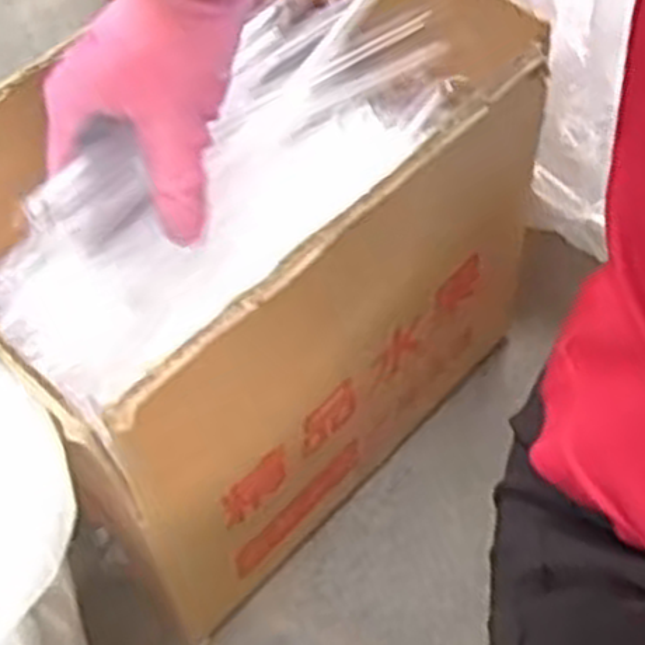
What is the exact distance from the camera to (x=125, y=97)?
45.8 centimetres

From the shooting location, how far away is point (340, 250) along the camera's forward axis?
1.527 feet

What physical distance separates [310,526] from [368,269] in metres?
0.211

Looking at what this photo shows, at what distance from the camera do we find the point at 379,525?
68.0cm

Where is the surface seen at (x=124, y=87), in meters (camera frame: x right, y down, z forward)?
(-0.083, -0.098, 0.456)

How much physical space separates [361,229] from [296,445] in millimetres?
140

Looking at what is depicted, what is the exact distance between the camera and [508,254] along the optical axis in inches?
25.64

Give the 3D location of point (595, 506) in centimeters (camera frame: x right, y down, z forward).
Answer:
(8.7, 5.8, 36.4)

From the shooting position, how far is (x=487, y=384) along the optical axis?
0.728 m

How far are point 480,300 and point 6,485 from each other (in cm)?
30.6

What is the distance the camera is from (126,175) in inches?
19.09

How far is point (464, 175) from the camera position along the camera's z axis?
52.5 centimetres

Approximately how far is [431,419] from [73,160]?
32.6 cm

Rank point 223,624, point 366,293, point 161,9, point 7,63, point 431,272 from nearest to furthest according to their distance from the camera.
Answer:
point 161,9 → point 366,293 → point 431,272 → point 223,624 → point 7,63

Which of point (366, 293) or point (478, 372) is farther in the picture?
point (478, 372)

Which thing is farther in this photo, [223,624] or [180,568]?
[223,624]

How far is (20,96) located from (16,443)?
0.550ft

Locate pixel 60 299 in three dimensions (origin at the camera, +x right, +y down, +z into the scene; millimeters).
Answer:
(-122, -11, 519)

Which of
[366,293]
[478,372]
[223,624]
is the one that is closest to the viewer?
[366,293]

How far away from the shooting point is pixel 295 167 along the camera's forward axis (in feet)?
1.775

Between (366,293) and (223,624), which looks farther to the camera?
(223,624)

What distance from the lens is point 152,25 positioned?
1.440ft

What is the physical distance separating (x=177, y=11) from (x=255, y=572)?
1.070 ft
